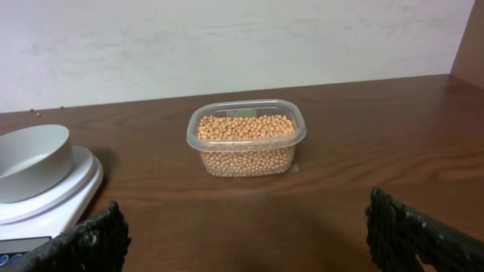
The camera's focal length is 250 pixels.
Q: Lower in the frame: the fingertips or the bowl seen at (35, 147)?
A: The fingertips.
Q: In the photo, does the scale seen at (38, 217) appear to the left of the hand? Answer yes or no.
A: Yes.
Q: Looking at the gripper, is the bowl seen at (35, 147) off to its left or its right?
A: Left.
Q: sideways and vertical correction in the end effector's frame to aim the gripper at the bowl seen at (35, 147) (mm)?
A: Left: 298 millimeters / down: 93 millimeters.
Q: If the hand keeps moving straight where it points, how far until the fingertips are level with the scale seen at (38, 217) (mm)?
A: 145 millimeters.
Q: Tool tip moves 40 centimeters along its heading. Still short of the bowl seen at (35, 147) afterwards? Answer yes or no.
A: No.
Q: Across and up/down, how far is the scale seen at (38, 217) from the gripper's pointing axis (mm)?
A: Left: 237 millimeters / down: 136 millimeters.
